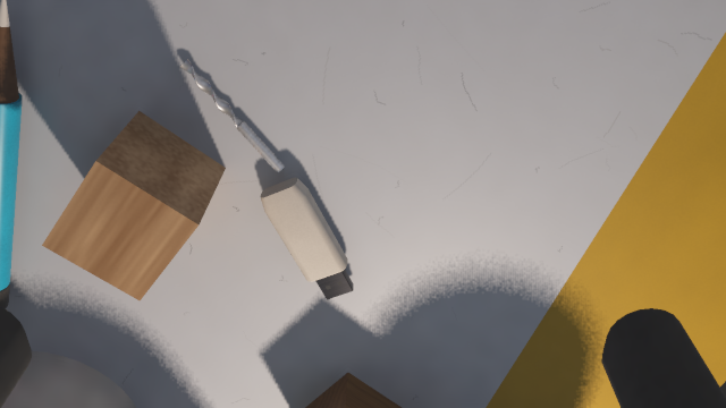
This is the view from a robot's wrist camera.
From the camera, how far is the plug at pixel [307, 236]?
Its depth is about 252 millimeters.
In this image, is the block at pixel [136, 206] over 370 millimeters away from the camera?
nope
Compute the depth of the surface at [368, 393] in camera coordinates.
Roughly 298 millimeters from the viewpoint.
